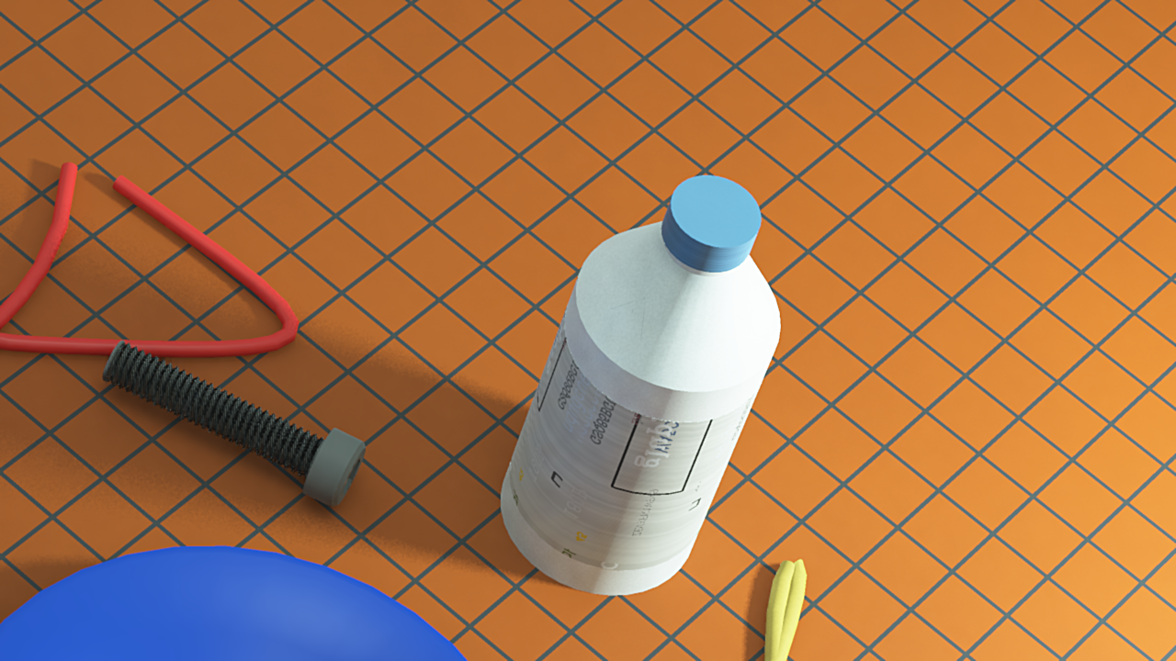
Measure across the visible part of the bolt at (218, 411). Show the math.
Physical span ~ 9.4 cm
Opposite edges: (108, 359), (354, 477)
Apparent span = sqrt((354 - 108)**2 + (477 - 359)**2) = 273 px
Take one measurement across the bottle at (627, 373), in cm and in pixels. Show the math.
Physical span ~ 6.8 cm
Opposite edges: (553, 344), (744, 421)
Apparent span = sqrt((744 - 553)**2 + (421 - 344)**2) = 206 px
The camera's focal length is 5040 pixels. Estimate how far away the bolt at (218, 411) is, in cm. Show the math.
Depth = focal length * physical span / apparent span = 5040 * 9.4 / 273 = 173.5 cm
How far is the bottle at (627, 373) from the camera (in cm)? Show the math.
Depth = focal length * physical span / apparent span = 5040 * 6.8 / 206 = 166.4 cm
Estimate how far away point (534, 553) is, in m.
1.723
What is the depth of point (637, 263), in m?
1.637
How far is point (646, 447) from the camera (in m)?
1.661
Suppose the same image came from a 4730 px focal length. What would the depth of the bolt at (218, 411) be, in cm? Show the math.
Depth = focal length * physical span / apparent span = 4730 * 9.4 / 273 = 162.9 cm
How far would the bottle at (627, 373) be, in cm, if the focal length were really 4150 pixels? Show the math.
Depth = focal length * physical span / apparent span = 4150 * 6.8 / 206 = 137.0 cm
